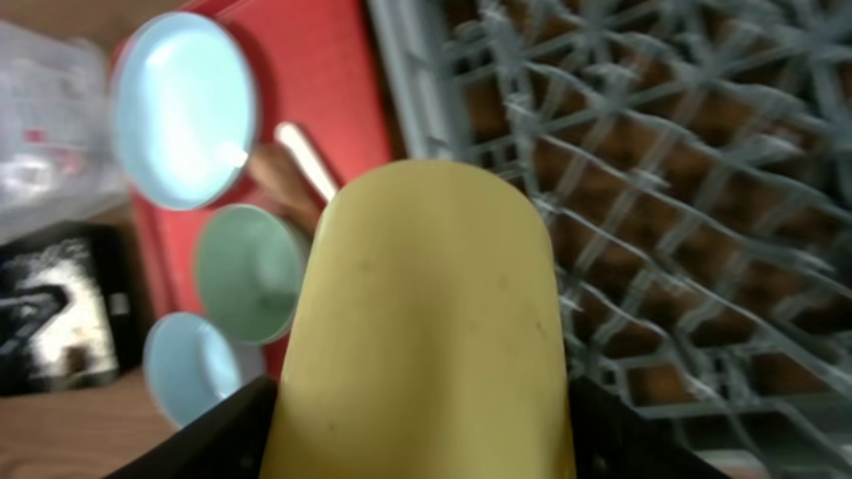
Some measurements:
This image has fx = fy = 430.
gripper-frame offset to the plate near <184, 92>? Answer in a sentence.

It's 24.0cm left, 2.6cm up and 37.8cm forward.

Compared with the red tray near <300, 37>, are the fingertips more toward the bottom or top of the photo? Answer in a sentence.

The fingertips are closer to the bottom edge than the red tray near <300, 37>.

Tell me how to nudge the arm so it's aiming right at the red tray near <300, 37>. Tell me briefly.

10.9cm left and 7.5cm up in the tool frame.

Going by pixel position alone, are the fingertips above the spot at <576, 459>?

Yes.

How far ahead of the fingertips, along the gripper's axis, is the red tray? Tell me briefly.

Looks like 34.3cm.

